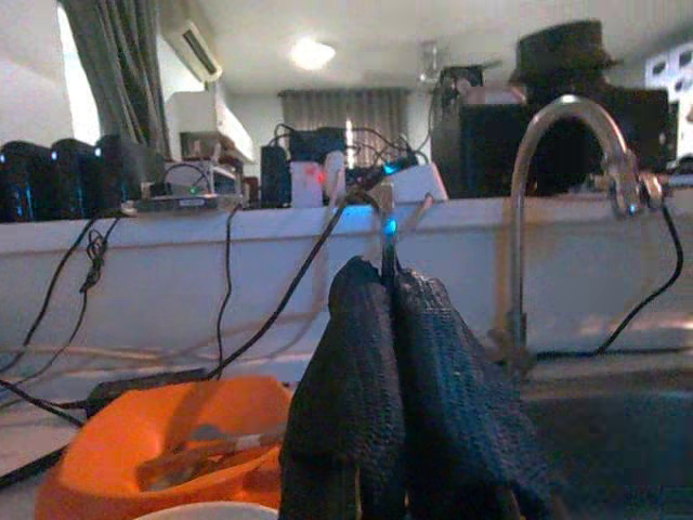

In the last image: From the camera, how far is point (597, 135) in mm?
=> ~374mm
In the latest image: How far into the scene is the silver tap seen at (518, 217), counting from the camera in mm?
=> ~527mm
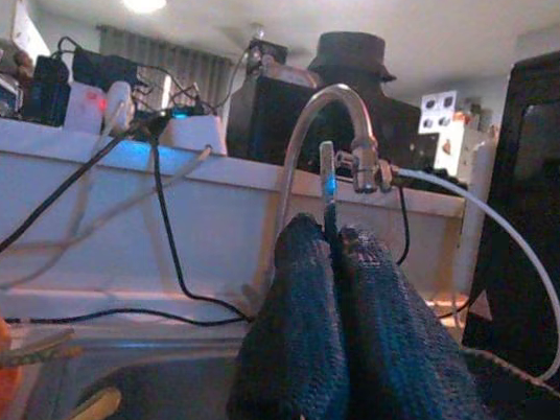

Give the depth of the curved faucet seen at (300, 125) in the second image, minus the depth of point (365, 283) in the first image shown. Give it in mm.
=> 441mm
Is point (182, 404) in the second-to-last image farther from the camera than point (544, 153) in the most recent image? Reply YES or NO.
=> NO
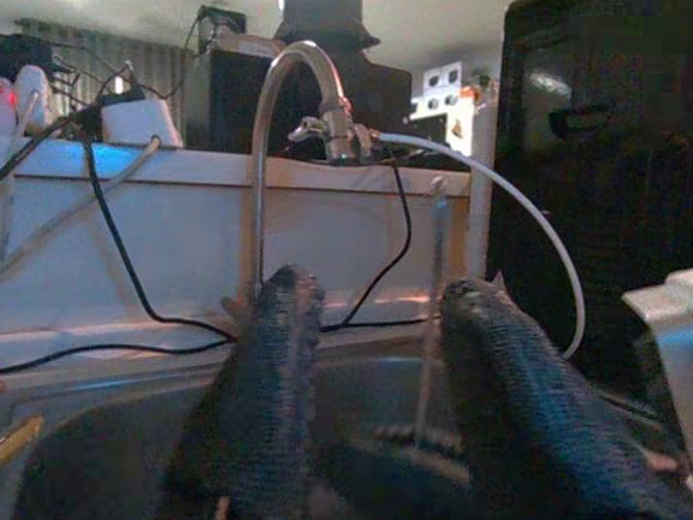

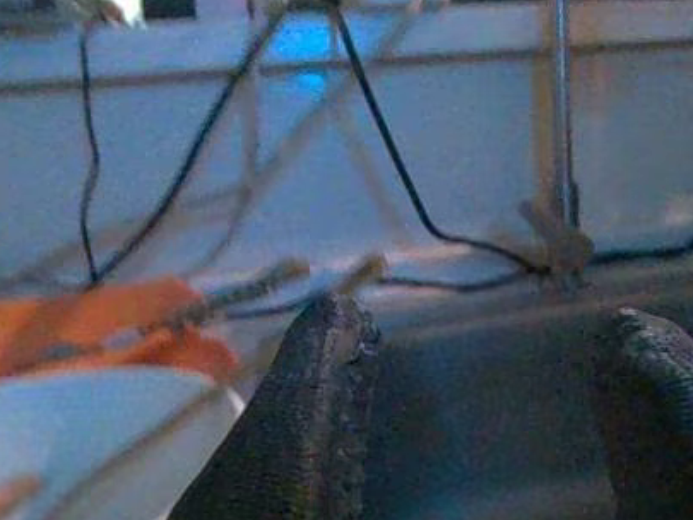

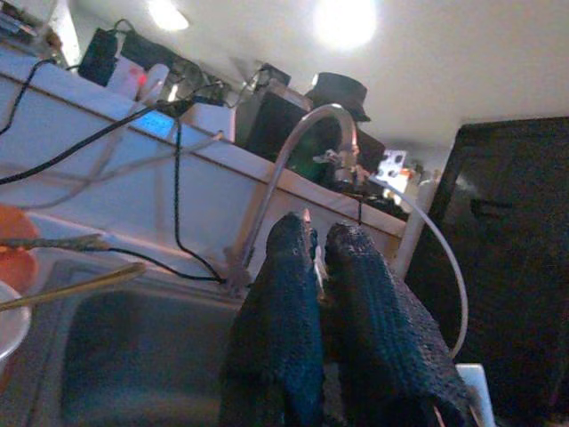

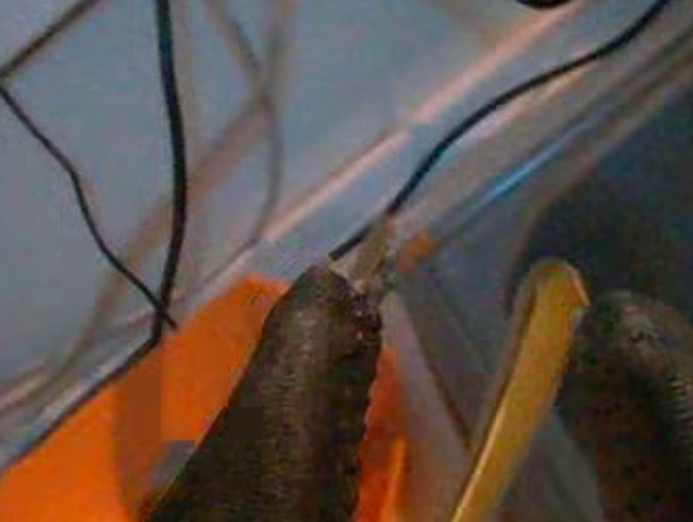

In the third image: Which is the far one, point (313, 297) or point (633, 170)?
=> point (633, 170)
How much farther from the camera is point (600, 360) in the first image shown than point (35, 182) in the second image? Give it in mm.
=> 104mm
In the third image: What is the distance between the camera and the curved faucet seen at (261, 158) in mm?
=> ~532mm
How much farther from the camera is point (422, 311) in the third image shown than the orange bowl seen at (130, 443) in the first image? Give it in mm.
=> 344mm
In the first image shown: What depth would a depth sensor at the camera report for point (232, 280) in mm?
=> ~561mm
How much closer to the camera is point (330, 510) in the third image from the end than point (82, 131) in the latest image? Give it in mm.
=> 408mm
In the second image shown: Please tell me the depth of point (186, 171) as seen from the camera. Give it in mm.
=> ~532mm
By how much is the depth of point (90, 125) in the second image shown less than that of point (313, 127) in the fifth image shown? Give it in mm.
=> 126mm
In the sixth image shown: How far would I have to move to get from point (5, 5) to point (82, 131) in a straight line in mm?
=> ~74mm
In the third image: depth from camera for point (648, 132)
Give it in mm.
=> ~471mm
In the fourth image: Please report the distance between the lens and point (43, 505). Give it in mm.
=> ~235mm
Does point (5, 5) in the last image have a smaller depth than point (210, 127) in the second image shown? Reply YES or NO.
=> YES
